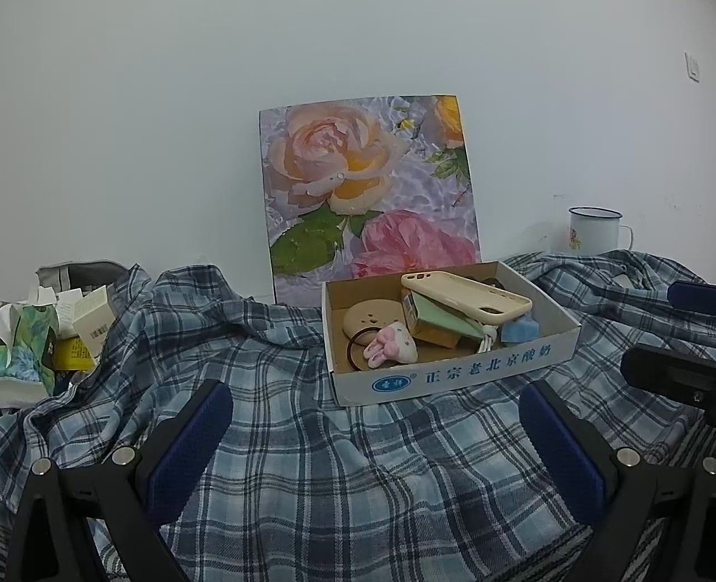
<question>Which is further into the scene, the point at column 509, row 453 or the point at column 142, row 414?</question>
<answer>That would be the point at column 142, row 414.</answer>
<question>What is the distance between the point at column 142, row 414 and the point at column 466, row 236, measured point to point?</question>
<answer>It comes to 458 mm.</answer>
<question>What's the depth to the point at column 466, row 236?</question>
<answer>I'd estimate 475 mm.</answer>
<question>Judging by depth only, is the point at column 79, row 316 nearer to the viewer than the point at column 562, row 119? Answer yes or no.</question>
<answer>Yes.</answer>
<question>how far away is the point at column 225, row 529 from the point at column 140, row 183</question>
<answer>Just about 517 mm.</answer>
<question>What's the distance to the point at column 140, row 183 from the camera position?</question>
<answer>Approximately 465 mm.</answer>
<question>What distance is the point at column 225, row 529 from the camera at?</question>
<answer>169 mm or so.</answer>
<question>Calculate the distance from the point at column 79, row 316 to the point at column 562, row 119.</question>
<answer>About 858 mm, straight-line.</answer>
